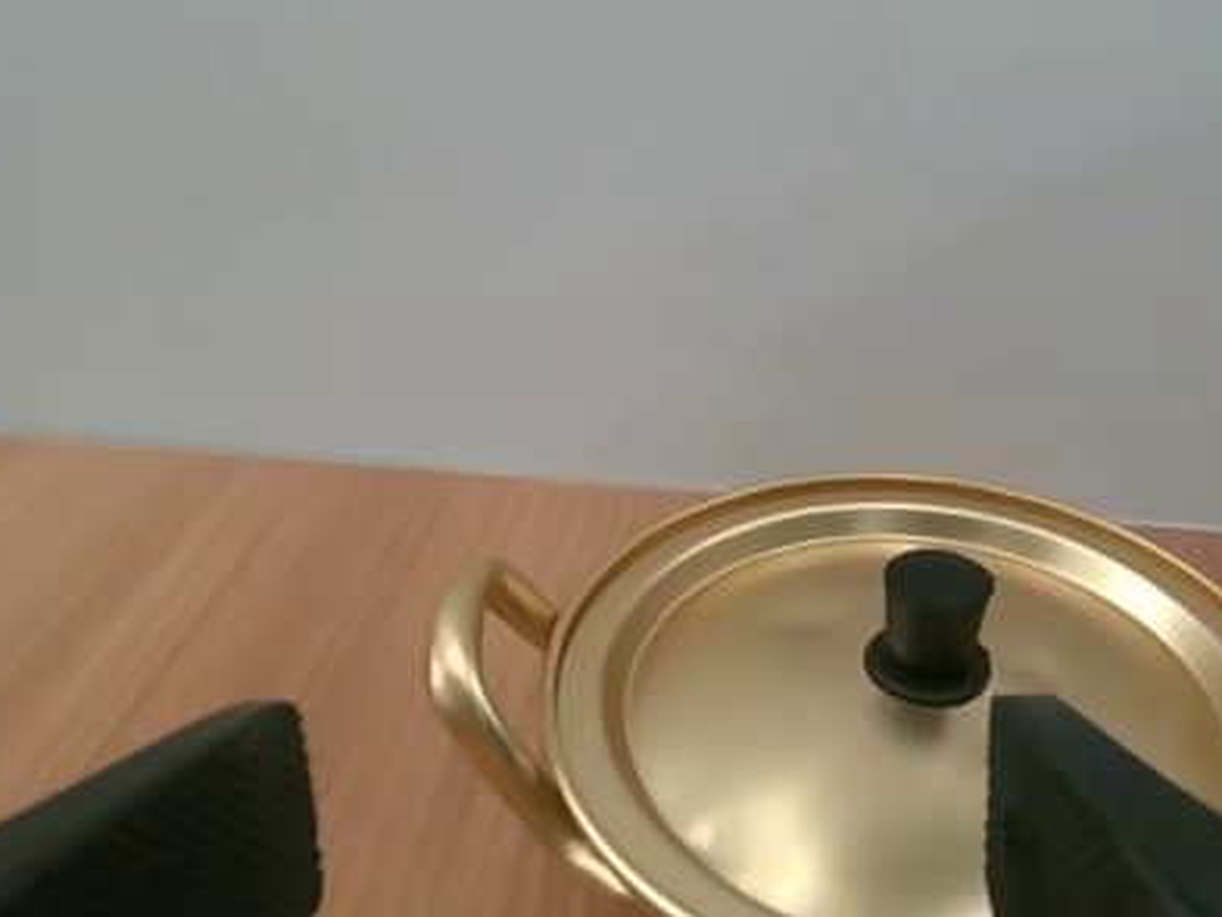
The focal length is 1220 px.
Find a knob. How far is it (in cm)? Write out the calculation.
Pixel: (930, 628)
Edges: (925, 706), (931, 550)
Size in pixels = √((931 - 925)² + (706 - 550)²) = 156 px
Actual size ≈ 3.2 cm
Depth = focal length · actual size / size in pixels = 1220 · 3.2 / 156 = 25.0 cm
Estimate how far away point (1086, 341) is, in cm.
41.9
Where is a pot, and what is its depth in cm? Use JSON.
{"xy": [930, 896], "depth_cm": 20.7}
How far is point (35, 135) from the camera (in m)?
0.396
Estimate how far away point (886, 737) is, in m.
0.238
